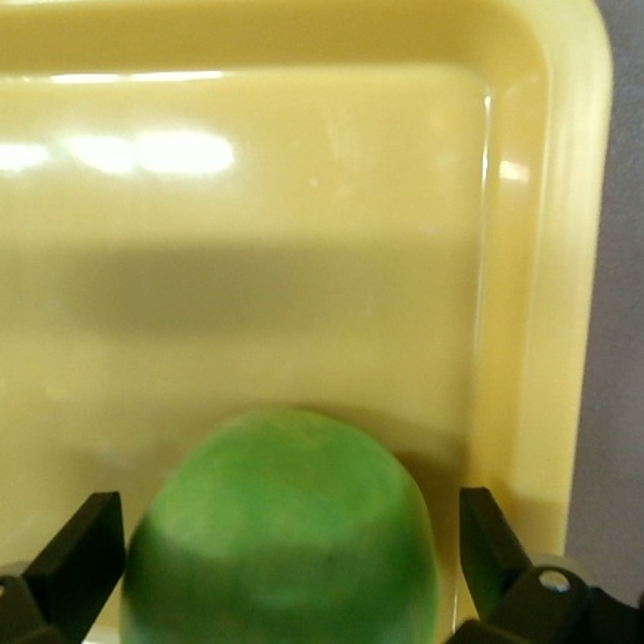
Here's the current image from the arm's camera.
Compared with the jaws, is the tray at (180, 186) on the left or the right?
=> left
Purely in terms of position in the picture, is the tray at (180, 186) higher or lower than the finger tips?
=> higher
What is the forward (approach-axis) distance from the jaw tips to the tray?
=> 2.1 centimeters
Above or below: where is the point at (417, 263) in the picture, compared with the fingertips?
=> above
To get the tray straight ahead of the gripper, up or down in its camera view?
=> up
